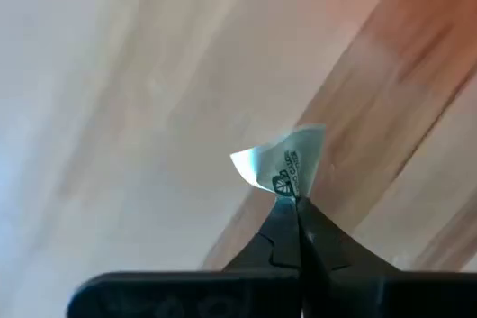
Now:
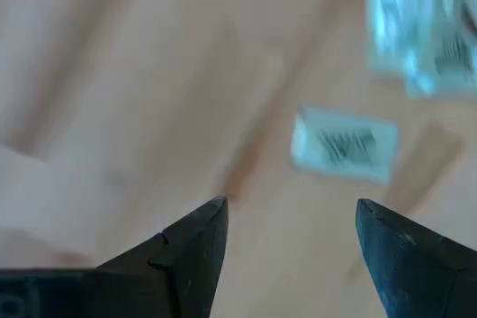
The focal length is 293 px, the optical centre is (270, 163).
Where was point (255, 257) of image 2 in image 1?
out of view
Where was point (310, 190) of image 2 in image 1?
out of view
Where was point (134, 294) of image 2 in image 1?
on the gripper
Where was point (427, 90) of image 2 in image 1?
out of view
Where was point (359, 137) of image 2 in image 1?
out of view
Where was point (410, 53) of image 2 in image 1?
out of view
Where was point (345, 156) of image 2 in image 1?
out of view
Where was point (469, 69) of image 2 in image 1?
out of view
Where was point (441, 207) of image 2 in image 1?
out of view
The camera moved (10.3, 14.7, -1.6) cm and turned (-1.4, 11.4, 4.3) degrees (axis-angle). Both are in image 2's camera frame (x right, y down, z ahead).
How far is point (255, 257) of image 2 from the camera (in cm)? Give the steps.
Match in image 1: out of view, so can't triangulate
Depth ≈ 18.2 cm
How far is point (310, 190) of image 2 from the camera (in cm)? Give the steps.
Match in image 1: out of view, so can't triangulate
Depth ≈ 17.9 cm
